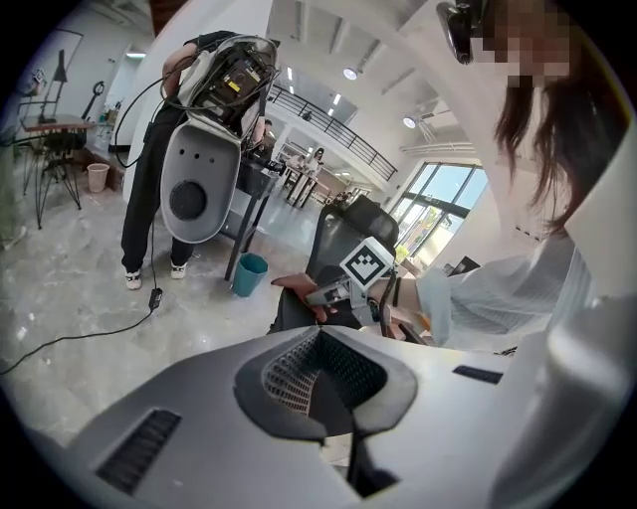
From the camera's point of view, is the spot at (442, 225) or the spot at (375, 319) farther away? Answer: the spot at (442, 225)
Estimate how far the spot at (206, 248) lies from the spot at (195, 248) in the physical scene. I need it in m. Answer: around 0.11 m
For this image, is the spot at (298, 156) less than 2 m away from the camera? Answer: no
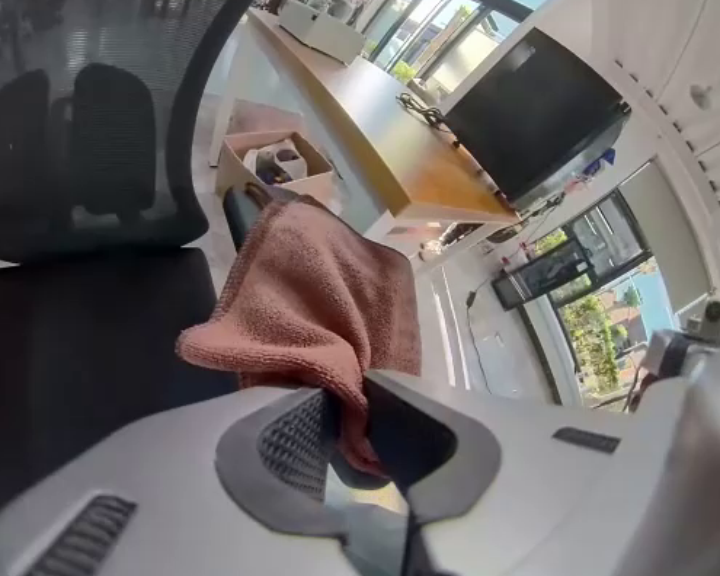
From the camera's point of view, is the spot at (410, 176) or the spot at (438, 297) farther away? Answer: the spot at (438, 297)
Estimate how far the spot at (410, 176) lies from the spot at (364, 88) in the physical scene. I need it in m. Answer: around 0.30 m
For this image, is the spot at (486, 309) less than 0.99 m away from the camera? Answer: no
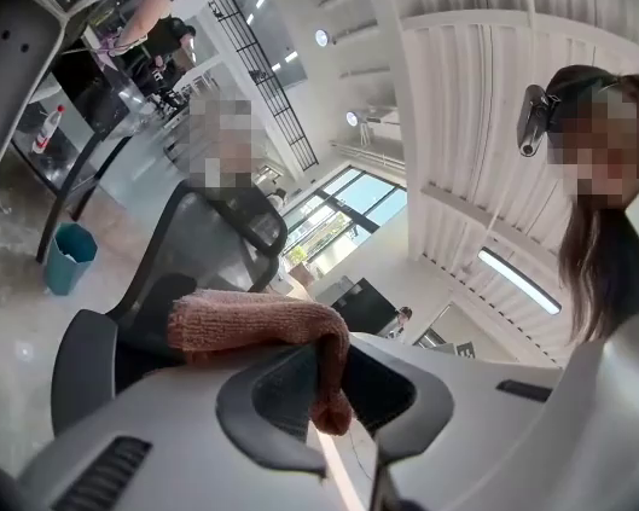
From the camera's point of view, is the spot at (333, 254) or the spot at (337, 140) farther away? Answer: the spot at (337, 140)
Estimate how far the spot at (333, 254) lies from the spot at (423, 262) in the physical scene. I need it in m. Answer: around 2.38 m
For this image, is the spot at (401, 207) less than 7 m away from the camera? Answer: yes
